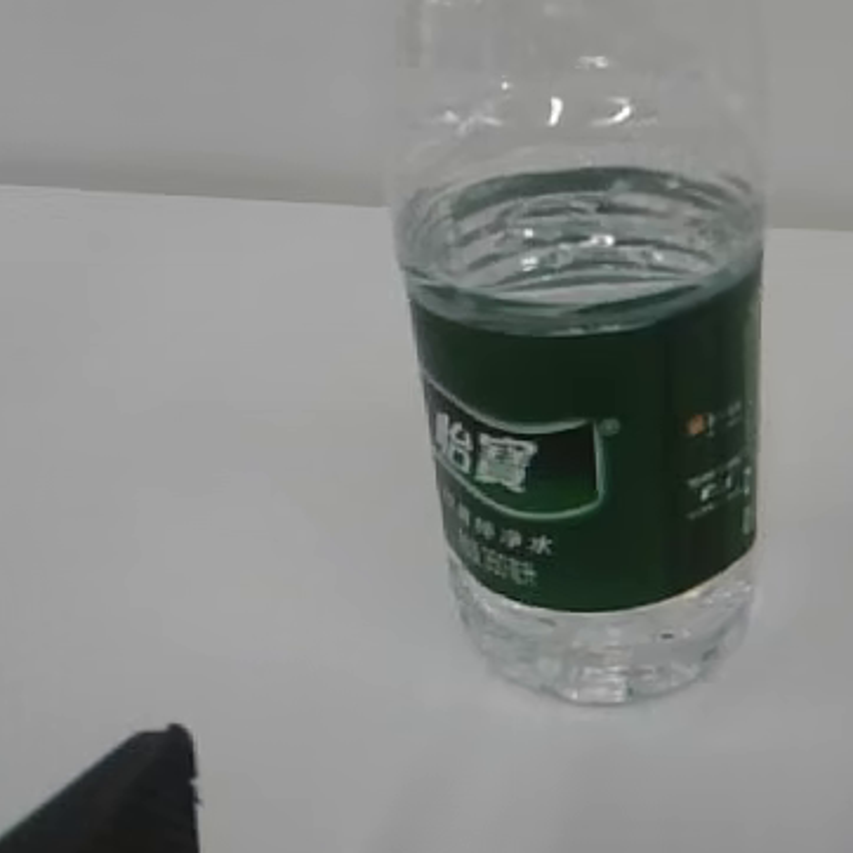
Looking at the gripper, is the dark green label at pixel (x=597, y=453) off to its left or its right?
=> Right, no doubt.
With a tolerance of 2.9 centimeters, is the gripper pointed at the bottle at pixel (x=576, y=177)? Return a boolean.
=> false
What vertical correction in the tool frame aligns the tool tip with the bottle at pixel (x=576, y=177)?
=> You'd move 4.9 centimeters up.
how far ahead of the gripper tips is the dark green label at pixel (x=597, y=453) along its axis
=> Around 7.1 centimeters forward.
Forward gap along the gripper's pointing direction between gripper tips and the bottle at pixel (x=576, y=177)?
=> Roughly 7.5 centimeters.
